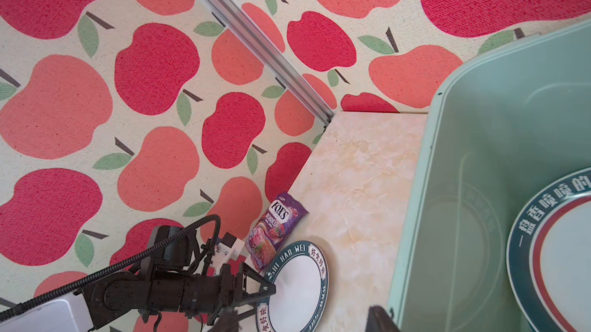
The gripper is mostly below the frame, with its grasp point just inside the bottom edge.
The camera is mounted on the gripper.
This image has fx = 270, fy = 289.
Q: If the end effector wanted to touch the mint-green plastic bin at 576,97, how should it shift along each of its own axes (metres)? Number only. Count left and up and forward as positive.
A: -0.217, 0.035, 0.150
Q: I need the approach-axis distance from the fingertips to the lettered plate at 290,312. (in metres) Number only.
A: 0.263
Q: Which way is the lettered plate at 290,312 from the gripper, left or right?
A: left
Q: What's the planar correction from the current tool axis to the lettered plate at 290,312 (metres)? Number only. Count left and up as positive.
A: 0.017, -0.348
